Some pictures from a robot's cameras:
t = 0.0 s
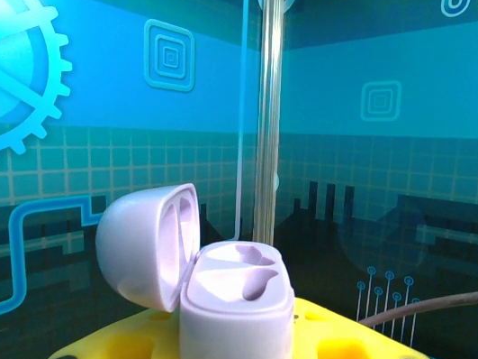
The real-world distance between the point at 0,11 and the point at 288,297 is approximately 55 centimeters.
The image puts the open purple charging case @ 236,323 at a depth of 5 centimeters.
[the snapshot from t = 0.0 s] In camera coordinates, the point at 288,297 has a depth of 6 centimeters.
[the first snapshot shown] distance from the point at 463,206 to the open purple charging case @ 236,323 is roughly 69 centimeters
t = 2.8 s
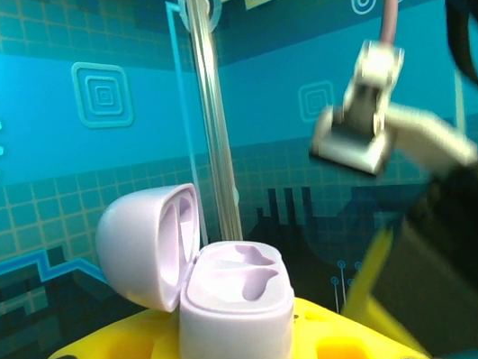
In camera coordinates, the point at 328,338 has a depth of 7 centimeters.
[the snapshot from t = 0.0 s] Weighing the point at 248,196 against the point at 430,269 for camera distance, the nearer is the point at 430,269.
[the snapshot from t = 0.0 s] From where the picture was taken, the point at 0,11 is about 45 centimeters away.
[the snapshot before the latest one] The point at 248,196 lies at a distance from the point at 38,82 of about 51 centimeters.
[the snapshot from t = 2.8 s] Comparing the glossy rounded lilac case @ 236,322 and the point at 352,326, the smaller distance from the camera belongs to the glossy rounded lilac case @ 236,322.
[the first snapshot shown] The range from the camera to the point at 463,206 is 61 centimeters.
